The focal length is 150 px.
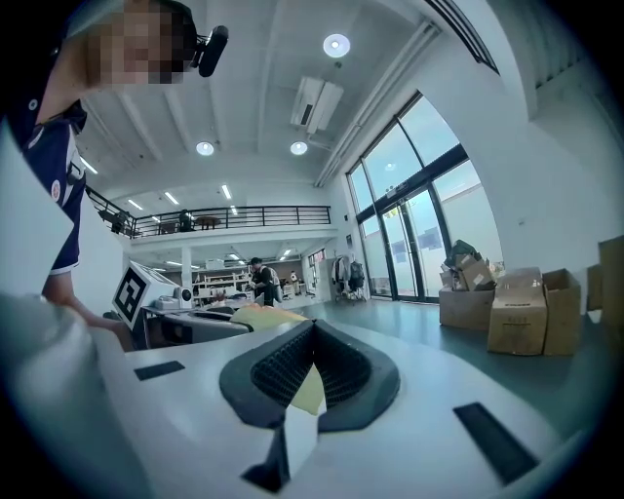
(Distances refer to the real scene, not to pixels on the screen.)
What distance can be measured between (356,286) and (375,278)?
74.6 centimetres

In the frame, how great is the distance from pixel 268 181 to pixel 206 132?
2973 mm

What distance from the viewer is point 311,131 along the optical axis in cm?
368.3

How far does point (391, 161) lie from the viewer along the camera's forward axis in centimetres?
322.1

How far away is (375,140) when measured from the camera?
349.8cm

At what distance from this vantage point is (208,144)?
3.177 meters

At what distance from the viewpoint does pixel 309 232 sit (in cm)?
521.4

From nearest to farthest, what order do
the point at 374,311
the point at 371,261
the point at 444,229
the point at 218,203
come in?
the point at 444,229 → the point at 374,311 → the point at 371,261 → the point at 218,203

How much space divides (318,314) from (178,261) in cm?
674.6

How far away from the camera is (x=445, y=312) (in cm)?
160.3

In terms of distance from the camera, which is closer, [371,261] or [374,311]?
[374,311]

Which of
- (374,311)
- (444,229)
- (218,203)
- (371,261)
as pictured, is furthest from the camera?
(218,203)

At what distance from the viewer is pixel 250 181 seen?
5077 mm

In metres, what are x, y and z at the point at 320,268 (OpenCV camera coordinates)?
(0.288, 0.780, 5.846)

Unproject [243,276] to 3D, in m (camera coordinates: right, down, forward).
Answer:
(-2.302, 0.899, 4.547)

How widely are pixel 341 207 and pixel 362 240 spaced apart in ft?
4.551

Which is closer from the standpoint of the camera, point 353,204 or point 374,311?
point 374,311

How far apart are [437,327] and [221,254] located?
23.844 ft

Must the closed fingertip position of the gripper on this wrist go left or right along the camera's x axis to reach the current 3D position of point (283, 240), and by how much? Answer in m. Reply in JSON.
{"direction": "left", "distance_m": 1.029}

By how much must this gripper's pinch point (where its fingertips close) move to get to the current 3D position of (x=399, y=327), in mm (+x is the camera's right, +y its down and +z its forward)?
(1423, 1247, 1945)

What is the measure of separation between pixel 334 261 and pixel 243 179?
4605 millimetres

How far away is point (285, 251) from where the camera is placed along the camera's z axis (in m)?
6.901

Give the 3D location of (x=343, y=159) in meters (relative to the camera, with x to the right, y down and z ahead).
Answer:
(1.036, -3.048, 4.491)

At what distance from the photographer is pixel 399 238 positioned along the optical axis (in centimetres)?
332.5

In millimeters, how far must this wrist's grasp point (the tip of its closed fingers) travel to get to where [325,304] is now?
5051

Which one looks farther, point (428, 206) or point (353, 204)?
point (353, 204)

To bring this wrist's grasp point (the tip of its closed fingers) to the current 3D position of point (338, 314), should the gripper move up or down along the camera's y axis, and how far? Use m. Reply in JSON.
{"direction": "down", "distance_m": 1.592}
